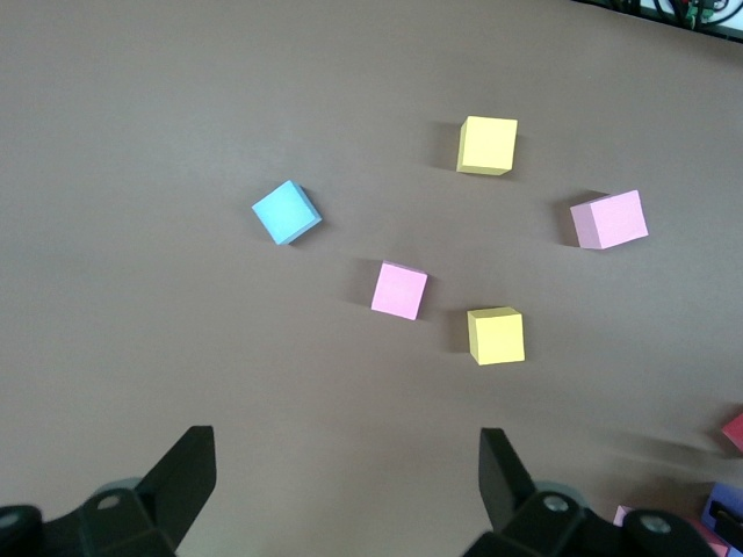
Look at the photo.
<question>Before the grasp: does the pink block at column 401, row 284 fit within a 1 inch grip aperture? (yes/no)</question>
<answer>no</answer>
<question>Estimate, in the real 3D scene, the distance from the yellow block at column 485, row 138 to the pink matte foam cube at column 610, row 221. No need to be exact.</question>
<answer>7 inches</answer>
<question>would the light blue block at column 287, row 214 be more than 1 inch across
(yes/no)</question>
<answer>yes</answer>
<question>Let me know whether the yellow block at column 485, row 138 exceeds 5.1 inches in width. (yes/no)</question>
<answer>no</answer>
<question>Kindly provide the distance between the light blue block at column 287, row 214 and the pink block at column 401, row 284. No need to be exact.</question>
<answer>7 inches</answer>
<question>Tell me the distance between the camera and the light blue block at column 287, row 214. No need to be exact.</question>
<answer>23 inches</answer>
